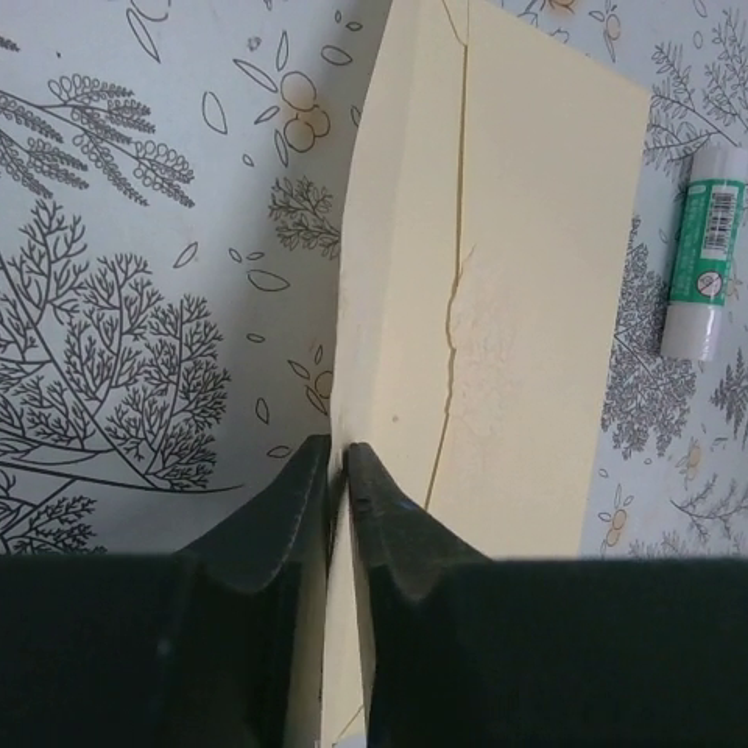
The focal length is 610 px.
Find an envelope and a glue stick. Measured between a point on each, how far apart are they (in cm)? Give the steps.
Envelope: at (497, 167), depth ≈ 18.3 cm
Glue stick: at (716, 194), depth ≈ 23.1 cm
Offset in the image plane ≈ 9.6 cm
Depth offset = 23.1 - 18.3 = 4.8 cm
Total distance = √(offset in the image plane² + depth offset²) = √(9.6² + 4.8²) = 10.7 cm
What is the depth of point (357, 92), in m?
0.153
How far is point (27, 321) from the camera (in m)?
0.120
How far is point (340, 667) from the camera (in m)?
0.178
